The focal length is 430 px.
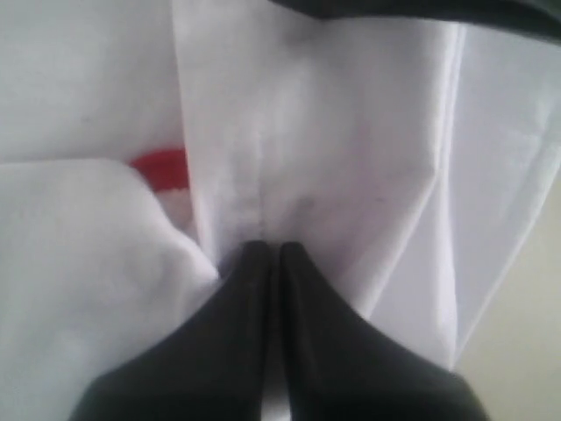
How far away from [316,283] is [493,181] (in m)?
0.116

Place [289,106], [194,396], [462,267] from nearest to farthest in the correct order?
1. [194,396]
2. [289,106]
3. [462,267]

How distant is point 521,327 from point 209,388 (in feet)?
0.665

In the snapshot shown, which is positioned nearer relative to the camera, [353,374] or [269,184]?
[353,374]

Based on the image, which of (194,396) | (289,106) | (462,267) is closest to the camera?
(194,396)

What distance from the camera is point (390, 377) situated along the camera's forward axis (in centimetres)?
6.5

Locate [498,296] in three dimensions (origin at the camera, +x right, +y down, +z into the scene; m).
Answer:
(0.099, 0.048, 0.197)

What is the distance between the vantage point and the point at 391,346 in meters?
0.075

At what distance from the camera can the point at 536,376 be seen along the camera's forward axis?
0.757ft

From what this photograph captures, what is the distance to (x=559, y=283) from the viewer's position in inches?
8.64

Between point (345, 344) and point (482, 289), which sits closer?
point (345, 344)

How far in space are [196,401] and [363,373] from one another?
2.5 centimetres

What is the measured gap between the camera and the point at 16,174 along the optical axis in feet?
0.342

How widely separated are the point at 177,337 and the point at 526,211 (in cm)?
16.6

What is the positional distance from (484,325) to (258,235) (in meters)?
0.126

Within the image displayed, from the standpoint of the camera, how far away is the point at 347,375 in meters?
0.065

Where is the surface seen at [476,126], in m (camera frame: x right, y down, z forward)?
(0.079, -0.026, 0.174)

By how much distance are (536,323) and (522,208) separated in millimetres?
71

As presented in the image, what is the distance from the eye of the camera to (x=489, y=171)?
179mm

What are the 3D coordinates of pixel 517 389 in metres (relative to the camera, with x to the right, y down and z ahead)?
(0.123, 0.102, 0.224)

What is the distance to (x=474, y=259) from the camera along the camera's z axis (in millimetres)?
185

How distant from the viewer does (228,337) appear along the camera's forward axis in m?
0.077

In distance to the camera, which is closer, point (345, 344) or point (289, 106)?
point (345, 344)
